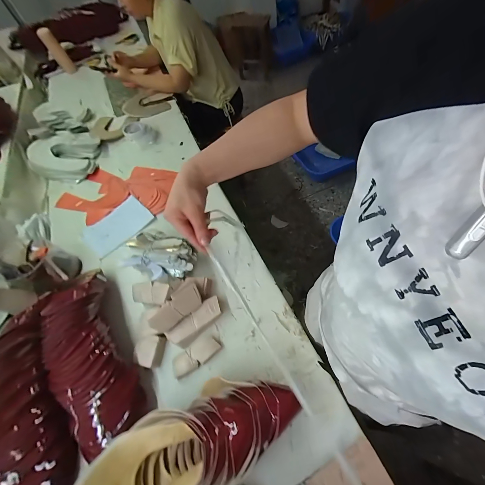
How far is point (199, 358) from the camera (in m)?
0.606
